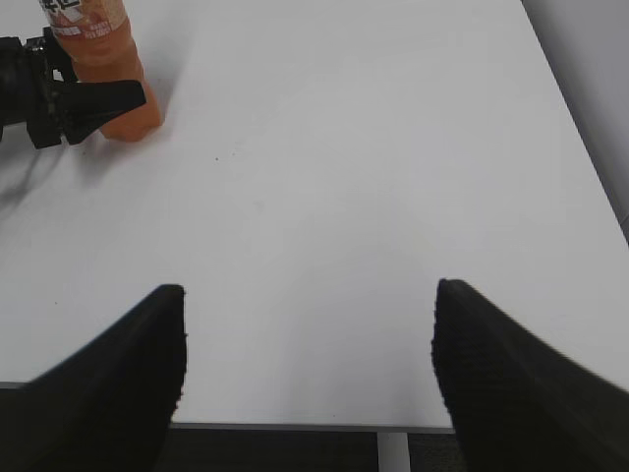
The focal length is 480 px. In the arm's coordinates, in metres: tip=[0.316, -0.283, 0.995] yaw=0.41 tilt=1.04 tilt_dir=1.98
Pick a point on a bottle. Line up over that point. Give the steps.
Bottle: at (103, 74)
Where the gripper would land: (305, 465)
Error right in the image ≈ -0.170 m
Error up in the image ≈ 0.289 m
Image right, in the arm's axes = (cos(yaw), sin(yaw)) = (cos(0.41), sin(0.41)) = (0.917, 0.399)
Image up, in the arm's axes = (-sin(yaw), cos(yaw)) = (-0.399, 0.917)
Move = error right × image right + error up × image up = -0.170 × (0.917, 0.399) + 0.289 × (-0.399, 0.917) = (-0.271, 0.197) m
Goal = tip + move = (0.316, -0.283) + (-0.271, 0.197) = (0.045, -0.086) m
Distance to move = √((-0.271)² + 0.197²) = 0.335 m
Lined up before moving (within 0.02 m)? 0.335 ≥ 0.02, so no
